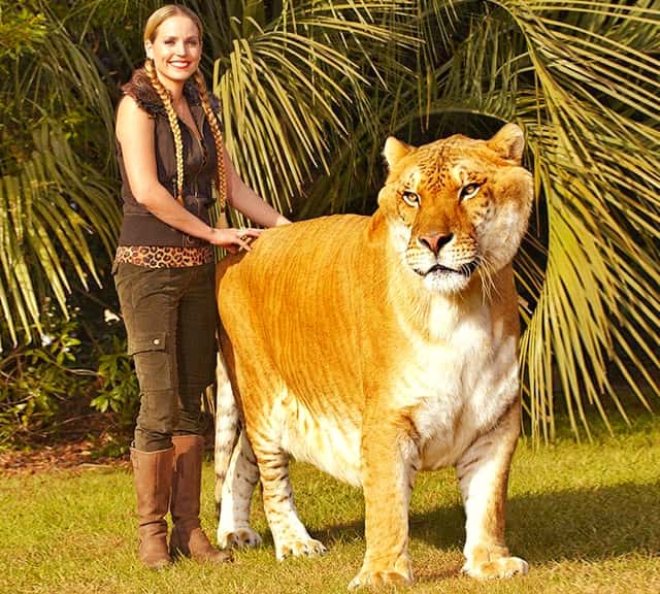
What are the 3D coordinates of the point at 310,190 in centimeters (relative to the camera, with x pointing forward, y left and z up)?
(791, 11, 62)

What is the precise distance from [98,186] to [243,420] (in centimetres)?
212

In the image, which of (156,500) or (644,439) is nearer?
(156,500)

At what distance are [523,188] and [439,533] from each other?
5.89ft

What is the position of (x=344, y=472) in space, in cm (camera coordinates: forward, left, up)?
(500, -6, -65)

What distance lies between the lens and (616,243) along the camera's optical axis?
243 inches

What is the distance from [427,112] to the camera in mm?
6730

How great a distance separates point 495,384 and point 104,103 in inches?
131

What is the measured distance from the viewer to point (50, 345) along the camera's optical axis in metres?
8.01

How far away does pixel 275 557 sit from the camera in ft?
17.5

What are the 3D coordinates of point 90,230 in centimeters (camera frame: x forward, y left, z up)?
(697, 123, 34)

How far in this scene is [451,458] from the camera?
4.71 metres

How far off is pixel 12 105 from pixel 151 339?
274 centimetres

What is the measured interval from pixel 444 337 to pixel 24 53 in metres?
3.87

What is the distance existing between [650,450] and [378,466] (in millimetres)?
3193

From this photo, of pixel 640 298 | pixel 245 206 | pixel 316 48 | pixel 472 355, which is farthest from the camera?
pixel 640 298

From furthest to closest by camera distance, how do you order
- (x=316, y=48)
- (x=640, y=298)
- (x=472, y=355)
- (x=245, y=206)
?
(x=640, y=298)
(x=316, y=48)
(x=245, y=206)
(x=472, y=355)

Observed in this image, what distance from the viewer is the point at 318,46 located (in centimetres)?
648

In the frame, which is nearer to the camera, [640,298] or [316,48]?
[316,48]

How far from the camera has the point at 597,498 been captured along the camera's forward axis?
20.2 feet

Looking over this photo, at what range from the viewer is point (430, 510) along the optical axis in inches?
242

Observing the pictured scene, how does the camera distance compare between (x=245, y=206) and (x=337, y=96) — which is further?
(x=337, y=96)

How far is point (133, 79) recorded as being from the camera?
16.6 feet
